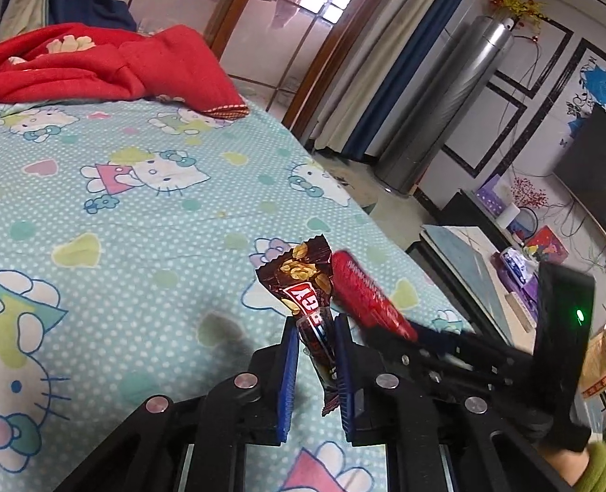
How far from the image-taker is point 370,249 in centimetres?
30.6

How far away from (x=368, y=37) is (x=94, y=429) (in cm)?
217.0

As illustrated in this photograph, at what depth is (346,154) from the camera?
2.186 meters

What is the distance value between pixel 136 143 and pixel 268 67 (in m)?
1.763

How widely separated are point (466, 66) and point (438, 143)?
713 mm

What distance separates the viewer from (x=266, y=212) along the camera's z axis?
10.85 inches

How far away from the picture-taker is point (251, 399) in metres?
0.071

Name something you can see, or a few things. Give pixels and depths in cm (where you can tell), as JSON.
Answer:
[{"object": "low table", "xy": [467, 261], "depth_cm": 85.7}, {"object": "dark brown snack wrapper", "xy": [306, 284], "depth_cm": 11.9}, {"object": "red blanket", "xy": [79, 64]}, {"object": "Hello Kitty bedsheet", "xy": [79, 223], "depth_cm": 16.1}, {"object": "silver cylinder", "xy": [448, 106], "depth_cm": 183.8}, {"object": "red tube", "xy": [368, 298], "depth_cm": 20.5}]

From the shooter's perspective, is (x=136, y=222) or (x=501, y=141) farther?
(x=501, y=141)

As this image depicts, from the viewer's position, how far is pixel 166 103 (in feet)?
1.187

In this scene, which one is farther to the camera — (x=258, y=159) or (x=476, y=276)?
(x=476, y=276)

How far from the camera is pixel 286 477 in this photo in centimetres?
11.0

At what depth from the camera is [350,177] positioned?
4.641 ft

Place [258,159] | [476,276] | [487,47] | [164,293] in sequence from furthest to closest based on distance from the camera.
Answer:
[487,47], [476,276], [258,159], [164,293]

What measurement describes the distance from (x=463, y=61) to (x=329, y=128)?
1245 millimetres

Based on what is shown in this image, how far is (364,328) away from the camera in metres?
0.203

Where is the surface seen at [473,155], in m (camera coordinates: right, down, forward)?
(1.414, -0.773, 2.031)

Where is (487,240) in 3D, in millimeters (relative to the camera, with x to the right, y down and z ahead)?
(894, -36, 1198)
